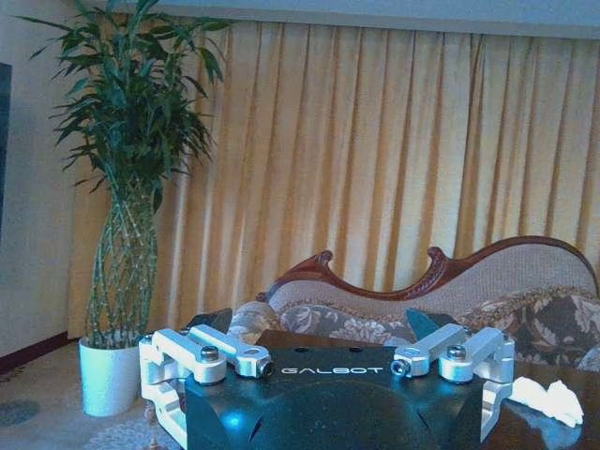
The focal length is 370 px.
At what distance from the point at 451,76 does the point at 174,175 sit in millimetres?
1939

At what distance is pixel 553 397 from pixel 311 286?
1.410 meters

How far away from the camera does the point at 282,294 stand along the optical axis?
1903 mm

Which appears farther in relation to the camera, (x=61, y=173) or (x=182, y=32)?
(x=61, y=173)

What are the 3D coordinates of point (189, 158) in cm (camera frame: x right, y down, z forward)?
(-77.2, -48.7, 254.7)

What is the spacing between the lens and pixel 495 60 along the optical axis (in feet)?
7.867

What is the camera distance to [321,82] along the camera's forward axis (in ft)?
8.095

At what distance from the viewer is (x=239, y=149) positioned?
8.263 feet

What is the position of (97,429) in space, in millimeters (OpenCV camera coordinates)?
(-941, 926, 1691)

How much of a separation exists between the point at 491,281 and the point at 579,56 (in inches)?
66.92

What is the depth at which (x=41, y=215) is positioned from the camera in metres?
2.309

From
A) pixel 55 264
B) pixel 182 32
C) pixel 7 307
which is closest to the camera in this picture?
pixel 182 32

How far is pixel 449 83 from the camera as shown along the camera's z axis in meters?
2.396

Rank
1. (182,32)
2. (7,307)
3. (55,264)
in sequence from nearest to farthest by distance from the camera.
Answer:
(182,32) → (7,307) → (55,264)

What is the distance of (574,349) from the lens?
1537 millimetres

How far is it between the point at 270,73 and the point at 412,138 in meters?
1.042

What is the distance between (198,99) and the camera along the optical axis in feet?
8.269

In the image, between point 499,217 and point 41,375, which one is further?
point 499,217

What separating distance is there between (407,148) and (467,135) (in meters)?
0.392

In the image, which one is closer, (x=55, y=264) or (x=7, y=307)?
(x=7, y=307)

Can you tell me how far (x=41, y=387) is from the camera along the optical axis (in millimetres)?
2005

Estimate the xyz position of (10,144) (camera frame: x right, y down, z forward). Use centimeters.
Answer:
(-162.3, -47.2, 204.5)

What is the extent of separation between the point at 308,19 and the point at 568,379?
2408 mm
